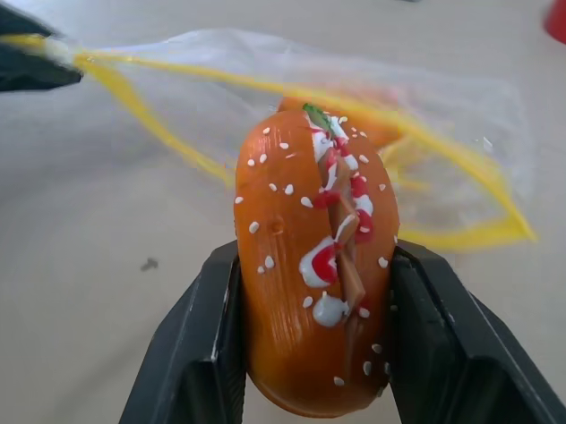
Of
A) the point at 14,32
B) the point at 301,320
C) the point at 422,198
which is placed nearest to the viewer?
the point at 301,320

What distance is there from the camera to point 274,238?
0.067 metres

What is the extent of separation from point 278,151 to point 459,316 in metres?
0.046

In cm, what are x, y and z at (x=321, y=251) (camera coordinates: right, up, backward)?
(0.7, -0.7, -6.5)

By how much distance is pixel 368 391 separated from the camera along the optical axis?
0.066 meters

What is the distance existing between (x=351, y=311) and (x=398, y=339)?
14 millimetres

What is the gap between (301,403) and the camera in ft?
0.214

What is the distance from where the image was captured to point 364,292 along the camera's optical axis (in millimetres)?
66

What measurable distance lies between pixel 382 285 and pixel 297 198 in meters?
0.024

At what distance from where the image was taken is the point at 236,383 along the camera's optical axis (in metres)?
0.067

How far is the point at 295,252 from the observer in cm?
6.5

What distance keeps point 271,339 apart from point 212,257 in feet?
0.075

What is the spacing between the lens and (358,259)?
2.70 inches

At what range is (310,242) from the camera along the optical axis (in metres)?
0.065

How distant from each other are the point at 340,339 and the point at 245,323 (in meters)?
0.019

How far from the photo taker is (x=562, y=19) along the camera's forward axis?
1.069ft

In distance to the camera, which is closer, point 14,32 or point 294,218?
point 294,218

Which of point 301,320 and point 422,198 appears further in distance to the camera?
point 422,198

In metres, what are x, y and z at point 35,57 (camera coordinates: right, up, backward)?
(-0.098, 0.061, -0.136)

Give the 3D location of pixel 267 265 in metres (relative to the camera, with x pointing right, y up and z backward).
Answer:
(-0.003, -0.010, -0.067)

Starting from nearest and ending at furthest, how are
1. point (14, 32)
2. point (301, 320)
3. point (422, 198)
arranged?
point (301, 320), point (14, 32), point (422, 198)
